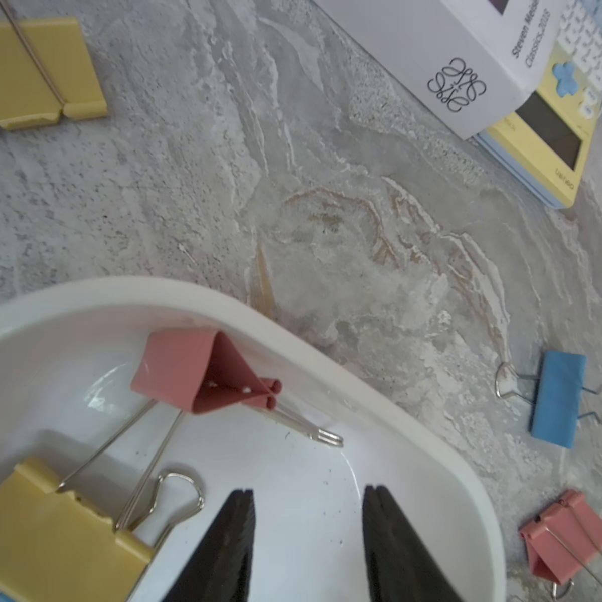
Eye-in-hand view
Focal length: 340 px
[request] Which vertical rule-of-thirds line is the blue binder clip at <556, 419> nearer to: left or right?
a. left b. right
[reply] b. right
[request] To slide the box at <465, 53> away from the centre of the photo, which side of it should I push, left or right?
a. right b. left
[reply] b. left
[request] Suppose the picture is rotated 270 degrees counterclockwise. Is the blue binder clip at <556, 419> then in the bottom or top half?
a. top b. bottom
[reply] b. bottom
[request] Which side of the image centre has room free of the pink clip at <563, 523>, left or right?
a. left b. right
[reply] a. left
